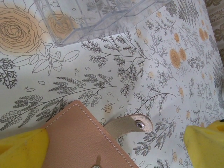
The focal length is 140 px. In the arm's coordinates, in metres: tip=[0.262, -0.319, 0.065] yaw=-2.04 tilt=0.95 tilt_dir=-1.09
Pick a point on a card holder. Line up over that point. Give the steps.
Card holder: at (80, 140)
Going straight down, the gripper lands at: (99, 132)
Gap right in the picture ~ -0.013 m
Gap up in the picture ~ -0.005 m
Picture right, in the arm's axes = (cos(yaw), sin(yaw)) = (cos(-2.04), sin(-2.04)) = (-0.452, -0.892)
Picture up, in the arm's axes = (-sin(yaw), cos(yaw)) = (0.892, -0.452)
Move = gap right * picture right + gap up * picture up = -0.013 * (-0.452, -0.892) + (-0.005) * (0.892, -0.452) = (0.001, 0.014) m
Goal = tip + move = (0.262, -0.319) + (0.001, 0.014) = (0.263, -0.305) m
Distance to move = sqrt(0.001**2 + 0.014**2) = 0.014 m
Lined up to begin with (within 0.02 m)? 0.014 < 0.02, so yes
